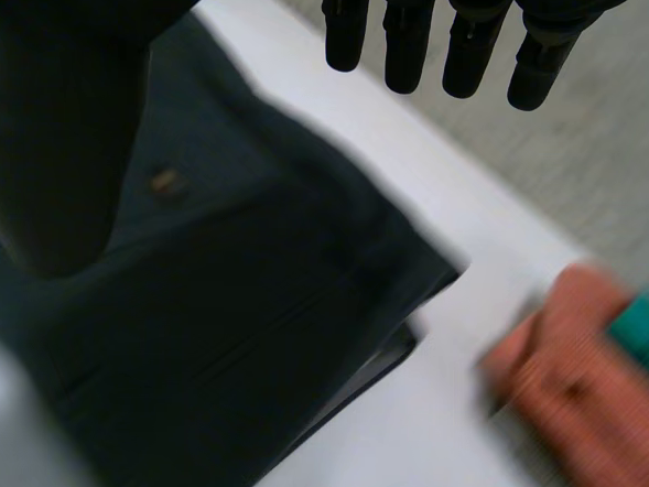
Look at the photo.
Input: Estimate the camera's range to pixel (138, 423). In centimeters, please.
Output: 16.7 centimeters
Input: Let me know the depth of pixel (543, 369). In centimeters, please.
Output: 22.1 centimeters
Input: Could you estimate how far pixel (617, 28) is from the camera, in centimeters?
Output: 50.3 centimeters
